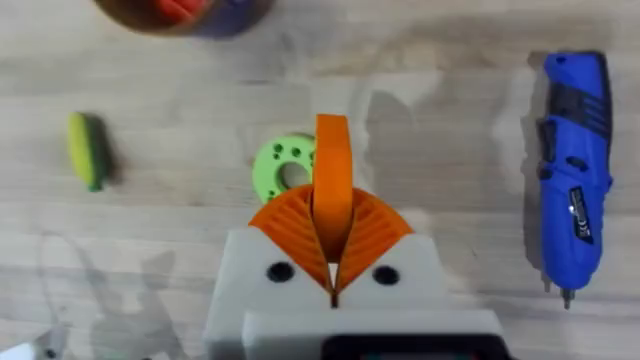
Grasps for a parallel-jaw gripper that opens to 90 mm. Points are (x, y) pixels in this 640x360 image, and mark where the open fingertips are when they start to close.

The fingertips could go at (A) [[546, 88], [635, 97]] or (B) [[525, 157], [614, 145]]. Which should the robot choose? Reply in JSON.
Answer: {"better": "B", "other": "off_balance"}

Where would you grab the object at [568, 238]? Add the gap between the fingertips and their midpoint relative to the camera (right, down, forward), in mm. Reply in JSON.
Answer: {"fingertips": [[522, 173], [619, 170]], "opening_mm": 77, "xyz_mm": [220, -2, 328]}

